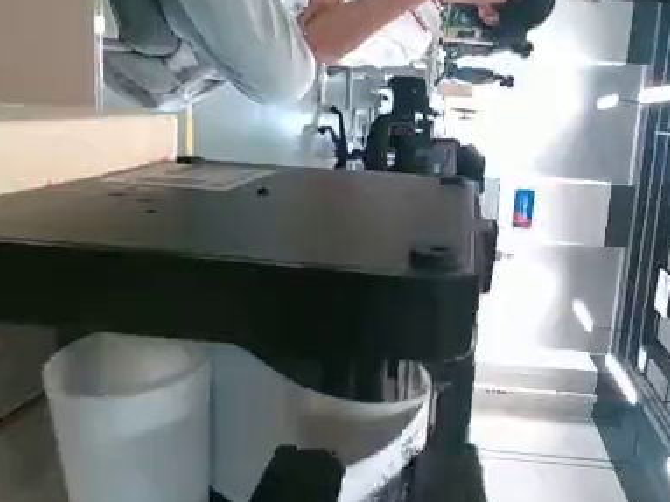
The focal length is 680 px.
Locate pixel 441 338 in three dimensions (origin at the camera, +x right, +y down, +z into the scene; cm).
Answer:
(2.5, 2.0, 15.5)

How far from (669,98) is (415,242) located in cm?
688.8

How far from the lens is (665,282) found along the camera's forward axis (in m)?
6.44

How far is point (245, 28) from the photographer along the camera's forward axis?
0.94 meters

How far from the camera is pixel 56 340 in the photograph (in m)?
0.26

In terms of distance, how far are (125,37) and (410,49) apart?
597mm

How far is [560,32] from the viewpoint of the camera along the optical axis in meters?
6.28

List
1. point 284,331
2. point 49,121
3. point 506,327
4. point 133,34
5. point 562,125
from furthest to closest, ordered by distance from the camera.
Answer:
point 506,327
point 562,125
point 133,34
point 49,121
point 284,331

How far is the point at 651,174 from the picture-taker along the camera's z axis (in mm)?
6287

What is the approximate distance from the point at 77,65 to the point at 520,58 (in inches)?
249.57

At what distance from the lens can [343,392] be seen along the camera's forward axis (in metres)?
0.18

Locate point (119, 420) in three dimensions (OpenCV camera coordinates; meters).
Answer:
(-0.056, 0.045, 0.186)

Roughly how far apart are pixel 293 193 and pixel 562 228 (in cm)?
665.7

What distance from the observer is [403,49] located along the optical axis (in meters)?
1.49

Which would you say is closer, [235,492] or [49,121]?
[235,492]

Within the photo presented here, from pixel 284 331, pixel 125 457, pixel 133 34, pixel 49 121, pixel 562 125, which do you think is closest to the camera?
pixel 284 331

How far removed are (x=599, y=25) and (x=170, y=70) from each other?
234.42 inches

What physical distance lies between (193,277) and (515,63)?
21.750ft

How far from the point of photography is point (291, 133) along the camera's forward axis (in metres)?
3.73

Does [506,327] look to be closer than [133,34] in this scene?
No

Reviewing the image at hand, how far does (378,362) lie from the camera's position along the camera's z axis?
17.0cm

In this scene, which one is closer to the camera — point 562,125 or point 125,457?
point 125,457

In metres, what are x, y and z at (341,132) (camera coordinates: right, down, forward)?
(0.056, -0.801, 4.617)
